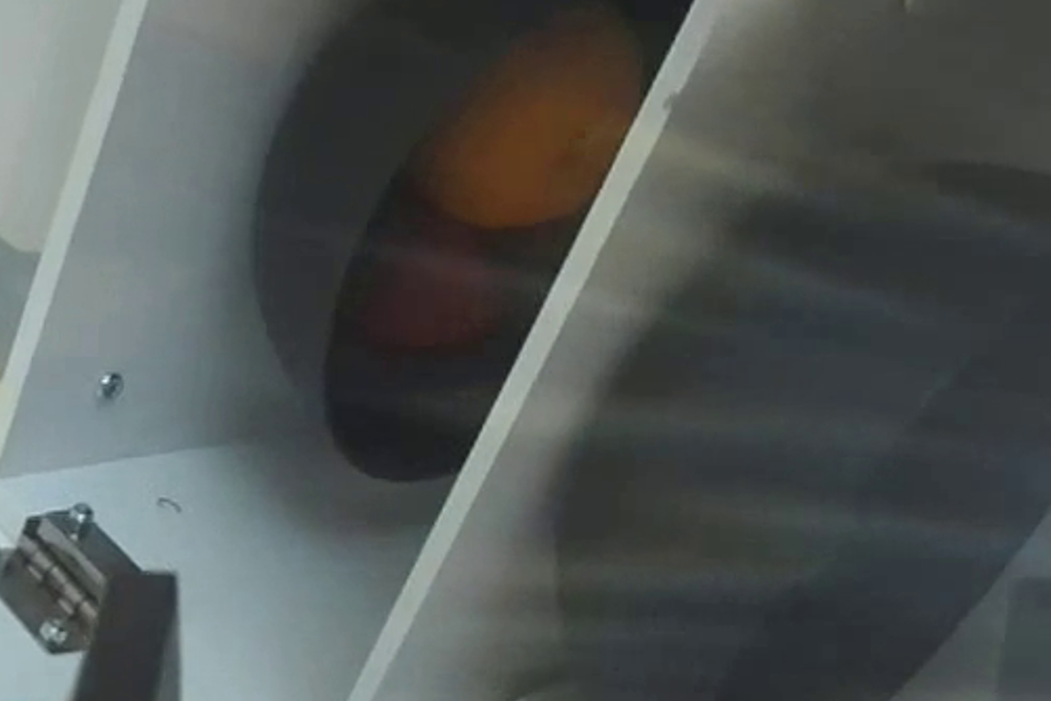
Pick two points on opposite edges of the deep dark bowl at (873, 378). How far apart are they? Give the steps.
Actual size ≈ 13.7 cm
Edges: (642, 684), (1043, 174)
Size in pixels = sqrt((1043 - 642)^2 + (684 - 174)^2) = 649 px
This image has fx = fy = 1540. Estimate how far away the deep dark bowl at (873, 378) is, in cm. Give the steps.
Distance from the camera = focal length * actual size / size in pixels = 1540 * 13.7 / 649 = 32.5 cm
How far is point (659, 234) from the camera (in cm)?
31.2
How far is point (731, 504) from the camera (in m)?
0.323
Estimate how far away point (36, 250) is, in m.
0.497
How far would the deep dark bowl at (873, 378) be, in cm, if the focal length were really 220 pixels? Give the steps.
Distance from the camera = focal length * actual size / size in pixels = 220 * 13.7 / 649 = 4.6 cm
